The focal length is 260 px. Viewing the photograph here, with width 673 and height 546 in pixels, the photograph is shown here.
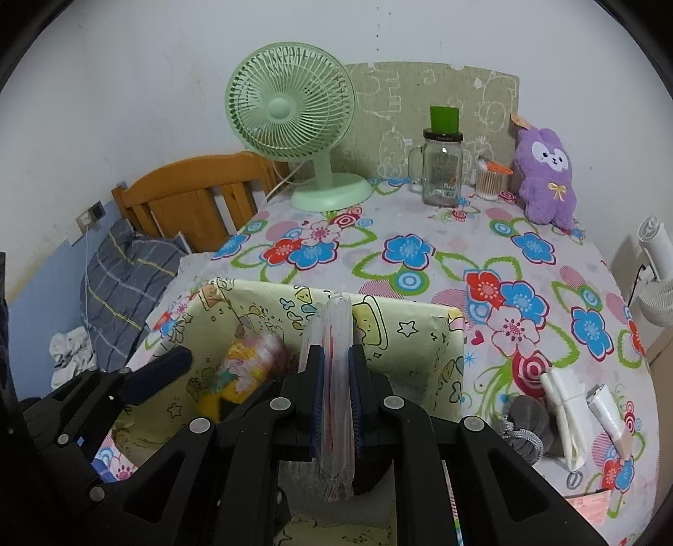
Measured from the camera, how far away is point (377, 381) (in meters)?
0.094

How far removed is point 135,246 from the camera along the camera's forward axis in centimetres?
83.8

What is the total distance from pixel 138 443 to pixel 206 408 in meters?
0.068

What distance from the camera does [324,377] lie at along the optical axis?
0.113 m

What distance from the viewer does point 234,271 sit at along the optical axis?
37.8 centimetres

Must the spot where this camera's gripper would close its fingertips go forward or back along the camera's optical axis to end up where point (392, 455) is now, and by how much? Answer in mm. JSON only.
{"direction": "back", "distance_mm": 61}

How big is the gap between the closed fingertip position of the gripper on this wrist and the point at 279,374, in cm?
9.5

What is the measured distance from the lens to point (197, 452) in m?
0.053

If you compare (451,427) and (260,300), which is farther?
(260,300)

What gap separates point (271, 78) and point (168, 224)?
2.769ft

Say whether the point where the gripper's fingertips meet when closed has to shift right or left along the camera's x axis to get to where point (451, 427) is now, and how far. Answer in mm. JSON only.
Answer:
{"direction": "right", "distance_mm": 38}

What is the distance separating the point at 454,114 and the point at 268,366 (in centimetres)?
45.6

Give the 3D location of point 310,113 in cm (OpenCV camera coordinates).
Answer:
(-3.6, -25.8, 31.9)

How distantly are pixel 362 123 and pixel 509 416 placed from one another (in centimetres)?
59.1

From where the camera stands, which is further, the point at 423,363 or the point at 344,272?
the point at 344,272

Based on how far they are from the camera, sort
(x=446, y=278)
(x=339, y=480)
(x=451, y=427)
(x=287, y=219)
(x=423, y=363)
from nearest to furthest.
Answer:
1. (x=451, y=427)
2. (x=339, y=480)
3. (x=423, y=363)
4. (x=446, y=278)
5. (x=287, y=219)

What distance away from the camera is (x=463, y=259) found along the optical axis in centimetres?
32.5

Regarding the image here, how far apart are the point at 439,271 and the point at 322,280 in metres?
0.152

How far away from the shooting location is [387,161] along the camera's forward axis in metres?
0.547

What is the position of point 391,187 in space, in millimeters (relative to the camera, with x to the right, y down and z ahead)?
(124, -217, 524)

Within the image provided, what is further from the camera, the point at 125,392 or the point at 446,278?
the point at 446,278

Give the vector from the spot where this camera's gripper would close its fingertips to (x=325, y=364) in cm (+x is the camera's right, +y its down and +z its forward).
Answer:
(-0.5, -0.1, -1.1)

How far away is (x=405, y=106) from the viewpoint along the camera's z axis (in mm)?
440

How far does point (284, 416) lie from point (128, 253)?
114.4cm

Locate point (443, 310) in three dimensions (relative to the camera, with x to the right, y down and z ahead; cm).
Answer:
(6.7, 1.4, 14.9)

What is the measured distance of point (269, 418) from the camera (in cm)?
7.2

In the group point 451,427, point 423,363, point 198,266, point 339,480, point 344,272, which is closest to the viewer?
point 451,427
